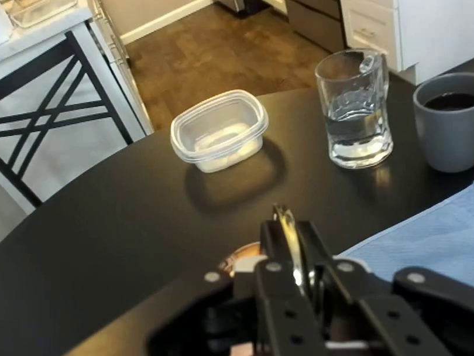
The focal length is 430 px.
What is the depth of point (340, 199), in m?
0.618
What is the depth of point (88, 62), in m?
1.403
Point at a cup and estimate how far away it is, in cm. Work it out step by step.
Pixel: (453, 98)
Edges: (454, 73), (454, 172)
Size in pixels = 172 - 73 = 99 px
True size ≈ 13.1 cm
Depth = focal length · true size / size in pixels = 430 · 13.1 / 99 = 56.9 cm
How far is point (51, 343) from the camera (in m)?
0.618
